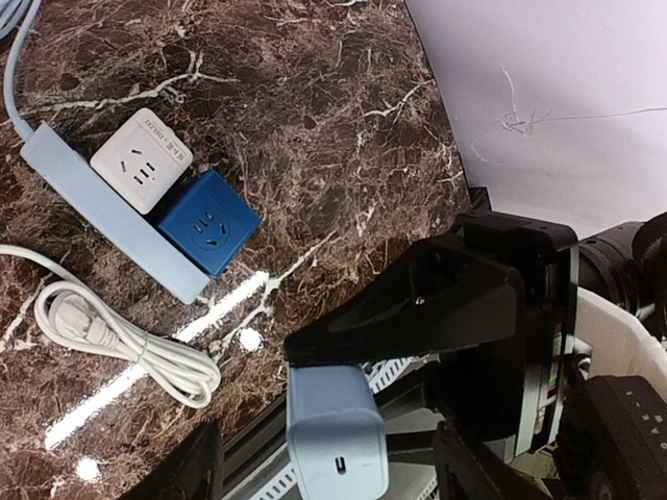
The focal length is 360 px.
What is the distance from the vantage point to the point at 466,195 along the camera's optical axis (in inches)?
23.78

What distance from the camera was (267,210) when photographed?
35.0 cm

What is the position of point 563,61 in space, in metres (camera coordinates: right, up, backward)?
(0.369, 0.292, -0.413)

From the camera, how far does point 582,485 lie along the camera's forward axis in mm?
68

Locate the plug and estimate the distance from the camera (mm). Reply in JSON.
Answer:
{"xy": [336, 439], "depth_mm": 89}

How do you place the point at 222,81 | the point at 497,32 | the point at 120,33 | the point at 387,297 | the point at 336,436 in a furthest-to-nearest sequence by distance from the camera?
the point at 497,32, the point at 222,81, the point at 120,33, the point at 387,297, the point at 336,436

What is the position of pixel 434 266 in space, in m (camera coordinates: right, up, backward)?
(0.044, -0.006, -0.140)

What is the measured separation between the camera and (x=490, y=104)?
0.547 metres

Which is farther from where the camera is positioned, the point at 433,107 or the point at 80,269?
the point at 433,107

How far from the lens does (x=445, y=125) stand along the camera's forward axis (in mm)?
552

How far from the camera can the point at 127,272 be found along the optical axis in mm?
266

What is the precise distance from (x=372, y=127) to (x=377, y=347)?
38.4 cm

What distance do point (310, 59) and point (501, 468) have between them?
410 mm

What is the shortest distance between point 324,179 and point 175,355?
24.1 cm

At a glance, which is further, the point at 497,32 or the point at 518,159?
the point at 518,159

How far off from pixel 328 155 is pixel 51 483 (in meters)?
0.448

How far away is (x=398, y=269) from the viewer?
0.143 metres

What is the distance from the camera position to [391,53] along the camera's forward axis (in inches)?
18.00

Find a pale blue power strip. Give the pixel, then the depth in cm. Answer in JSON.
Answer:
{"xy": [109, 214], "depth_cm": 21.1}
